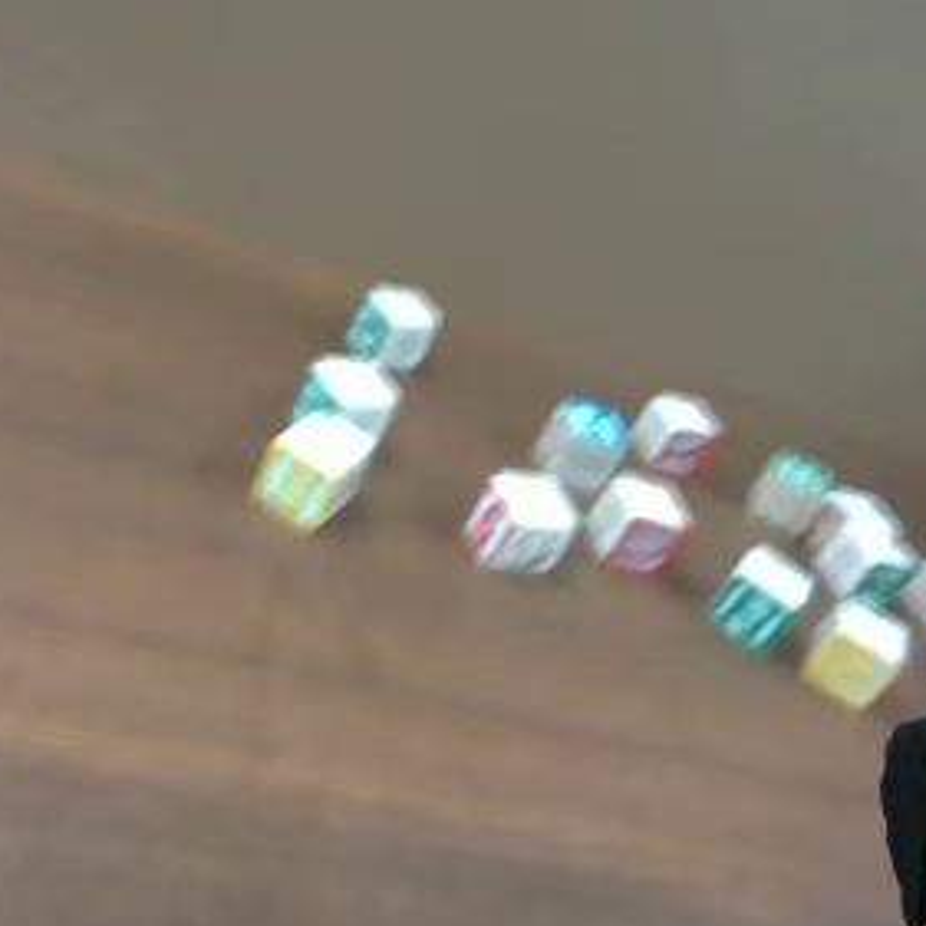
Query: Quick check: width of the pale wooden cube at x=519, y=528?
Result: Approx. 4.4 cm.
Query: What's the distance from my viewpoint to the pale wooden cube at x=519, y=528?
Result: Approx. 42.6 cm.
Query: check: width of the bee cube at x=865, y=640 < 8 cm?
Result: Yes.
